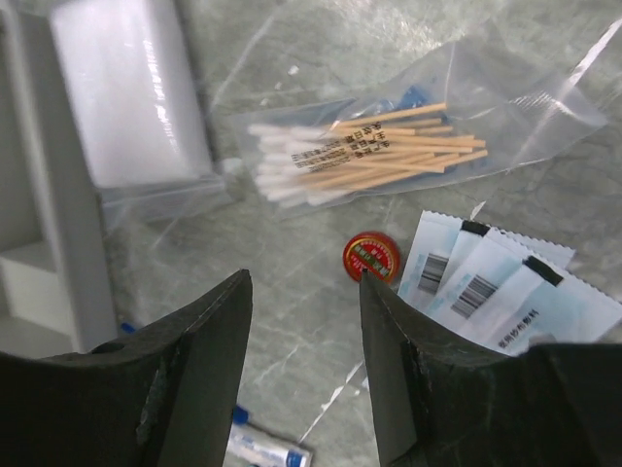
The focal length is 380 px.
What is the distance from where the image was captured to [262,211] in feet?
0.650

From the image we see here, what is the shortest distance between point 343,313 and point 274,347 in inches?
2.05

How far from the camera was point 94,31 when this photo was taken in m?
0.181

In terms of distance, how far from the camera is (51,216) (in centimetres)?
21.3

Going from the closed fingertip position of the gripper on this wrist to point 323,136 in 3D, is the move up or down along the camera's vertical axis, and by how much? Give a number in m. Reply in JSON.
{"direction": "up", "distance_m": 0.057}

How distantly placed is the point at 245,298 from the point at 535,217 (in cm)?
11.6

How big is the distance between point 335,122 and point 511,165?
0.071m

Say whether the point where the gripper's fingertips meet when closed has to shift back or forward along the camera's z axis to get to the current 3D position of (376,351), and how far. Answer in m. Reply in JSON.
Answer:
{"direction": "back", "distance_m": 0.046}

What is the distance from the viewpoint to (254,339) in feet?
0.739

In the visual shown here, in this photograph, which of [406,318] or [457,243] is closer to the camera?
[406,318]

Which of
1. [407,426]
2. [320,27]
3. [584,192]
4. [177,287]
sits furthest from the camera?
[177,287]

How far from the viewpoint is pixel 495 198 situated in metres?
0.154

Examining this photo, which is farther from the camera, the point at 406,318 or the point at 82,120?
the point at 82,120

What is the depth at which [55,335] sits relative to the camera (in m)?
0.298

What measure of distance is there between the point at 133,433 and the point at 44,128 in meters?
0.201

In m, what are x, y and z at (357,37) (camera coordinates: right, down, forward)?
(0.016, -0.080, 0.157)

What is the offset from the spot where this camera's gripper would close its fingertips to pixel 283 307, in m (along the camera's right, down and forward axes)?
(-0.014, 0.024, 0.061)

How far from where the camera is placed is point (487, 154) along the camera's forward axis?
139 millimetres

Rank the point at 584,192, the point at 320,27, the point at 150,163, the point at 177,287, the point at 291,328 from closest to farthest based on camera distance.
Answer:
1. the point at 584,192
2. the point at 320,27
3. the point at 150,163
4. the point at 291,328
5. the point at 177,287

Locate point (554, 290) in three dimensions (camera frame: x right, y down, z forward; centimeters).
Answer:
(9.4, 2.4, 15.1)

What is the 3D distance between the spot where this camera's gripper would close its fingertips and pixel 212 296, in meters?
0.045

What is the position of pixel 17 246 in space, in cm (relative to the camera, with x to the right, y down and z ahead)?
(-20.7, 1.1, 26.1)

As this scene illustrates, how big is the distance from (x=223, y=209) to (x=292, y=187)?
0.053 m

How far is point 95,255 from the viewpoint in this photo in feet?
0.798

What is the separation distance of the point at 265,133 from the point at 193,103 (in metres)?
0.043

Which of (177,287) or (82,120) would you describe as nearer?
(82,120)

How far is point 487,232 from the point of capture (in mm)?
157
